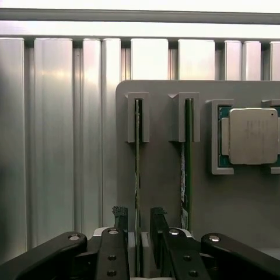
The square silver processor at column 254, row 136 lies at roughly 7.0 inches from the camera.
The ram at column 138, row 158 lies at roughly 6.6 inches from the camera.
The vector from the square silver processor at column 254, row 136 to the ram at column 138, row 158 has a length of 3.5 inches.
The estimated depth of the spot at column 24, row 115 from the camera is 7.3 inches.
A straight line from the spot at column 7, row 13 to the spot at column 72, row 140 would be 4.6 inches long.
When the spot at column 186, row 41 and the spot at column 10, row 271 are compared by distance to the camera, the closer is the spot at column 10, row 271.
